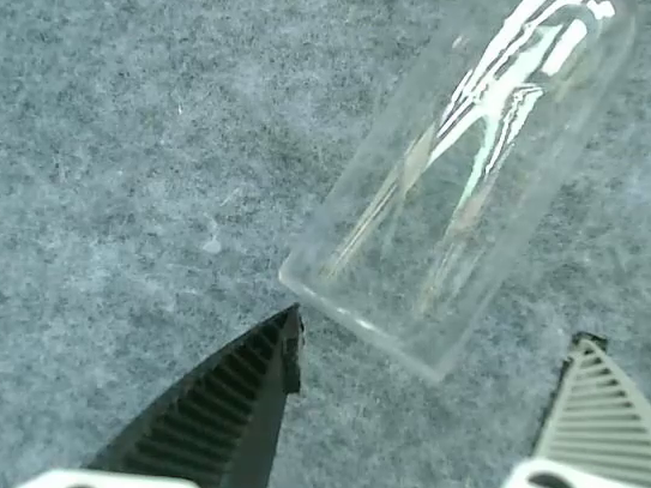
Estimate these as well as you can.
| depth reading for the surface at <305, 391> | 136 millimeters |
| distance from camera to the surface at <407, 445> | 133 millimeters |
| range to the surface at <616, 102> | 141 millimeters |
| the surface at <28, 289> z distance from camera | 142 millimeters |
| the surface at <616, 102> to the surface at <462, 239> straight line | 53 millimeters |
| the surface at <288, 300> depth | 139 millimeters |
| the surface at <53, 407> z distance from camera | 137 millimeters |
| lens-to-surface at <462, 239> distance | 138 millimeters |
